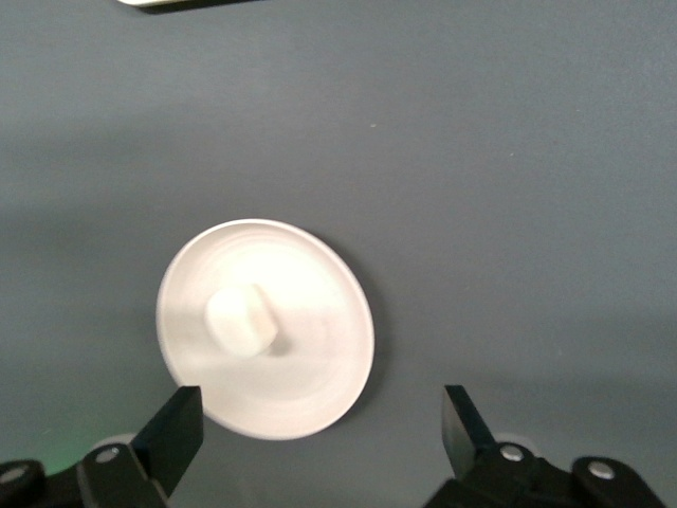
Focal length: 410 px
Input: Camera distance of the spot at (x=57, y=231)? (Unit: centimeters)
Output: 40.1 cm
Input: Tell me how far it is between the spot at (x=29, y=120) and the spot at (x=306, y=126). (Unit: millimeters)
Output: 275 mm
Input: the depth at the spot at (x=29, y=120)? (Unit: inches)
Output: 15.2 in
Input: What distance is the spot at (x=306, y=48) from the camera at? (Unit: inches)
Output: 12.7 in
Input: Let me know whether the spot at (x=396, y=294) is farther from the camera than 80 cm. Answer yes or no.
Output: no
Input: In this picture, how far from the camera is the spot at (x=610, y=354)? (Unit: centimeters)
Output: 31.2 cm
